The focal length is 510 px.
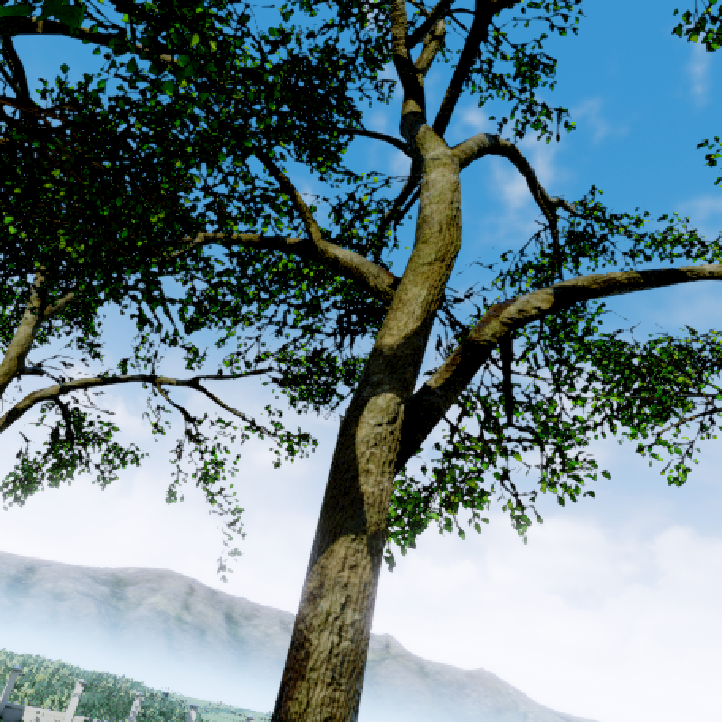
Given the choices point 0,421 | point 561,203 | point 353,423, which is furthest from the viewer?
point 0,421

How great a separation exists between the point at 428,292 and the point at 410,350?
930 millimetres

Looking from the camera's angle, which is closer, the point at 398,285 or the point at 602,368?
the point at 398,285

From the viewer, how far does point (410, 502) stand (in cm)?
1158

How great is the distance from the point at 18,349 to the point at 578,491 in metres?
21.5

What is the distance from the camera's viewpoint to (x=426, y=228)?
291 inches

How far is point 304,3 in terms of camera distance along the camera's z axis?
14.2m

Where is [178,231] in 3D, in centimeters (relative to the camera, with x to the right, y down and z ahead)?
(-342, -243, 902)

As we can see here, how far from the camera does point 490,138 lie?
10.7 metres

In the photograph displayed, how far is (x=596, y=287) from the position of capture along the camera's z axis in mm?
7689

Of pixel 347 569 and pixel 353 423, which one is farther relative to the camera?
pixel 353 423

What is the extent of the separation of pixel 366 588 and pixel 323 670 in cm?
80

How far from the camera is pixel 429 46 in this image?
11.8 meters

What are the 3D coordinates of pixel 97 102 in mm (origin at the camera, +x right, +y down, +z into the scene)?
(-3839, -3782, 6807)

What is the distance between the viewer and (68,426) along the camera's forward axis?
77.8ft

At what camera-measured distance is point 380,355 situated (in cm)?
632

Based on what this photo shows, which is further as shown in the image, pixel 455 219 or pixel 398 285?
pixel 455 219

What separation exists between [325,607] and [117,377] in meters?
20.5

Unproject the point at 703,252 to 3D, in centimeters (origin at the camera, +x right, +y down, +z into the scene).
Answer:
(1462, -478, 2288)

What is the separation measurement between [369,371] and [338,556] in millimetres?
2141

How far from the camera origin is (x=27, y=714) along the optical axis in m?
23.5

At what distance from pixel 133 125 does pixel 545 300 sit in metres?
6.70

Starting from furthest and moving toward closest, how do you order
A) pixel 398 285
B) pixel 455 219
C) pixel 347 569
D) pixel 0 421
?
pixel 0 421 > pixel 455 219 > pixel 398 285 > pixel 347 569
